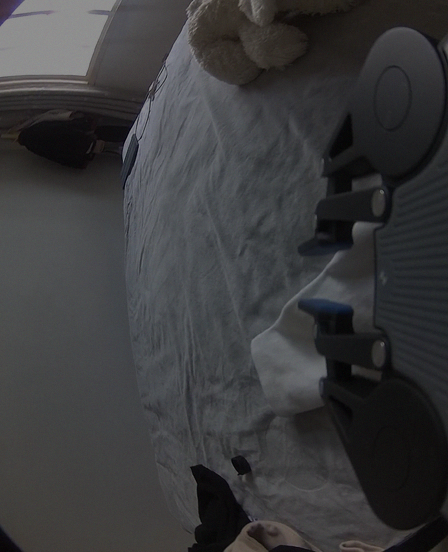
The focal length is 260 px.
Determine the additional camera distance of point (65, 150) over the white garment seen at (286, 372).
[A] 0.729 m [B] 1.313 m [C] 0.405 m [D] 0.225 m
B

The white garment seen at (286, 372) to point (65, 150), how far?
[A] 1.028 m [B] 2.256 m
B

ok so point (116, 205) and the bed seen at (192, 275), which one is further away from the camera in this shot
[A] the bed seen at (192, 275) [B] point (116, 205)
B

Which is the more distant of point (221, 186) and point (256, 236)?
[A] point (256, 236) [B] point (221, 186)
B

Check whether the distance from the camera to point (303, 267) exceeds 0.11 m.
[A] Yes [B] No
A

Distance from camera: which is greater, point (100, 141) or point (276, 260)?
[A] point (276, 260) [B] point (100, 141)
B

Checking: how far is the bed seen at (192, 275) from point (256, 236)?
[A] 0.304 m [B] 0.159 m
B

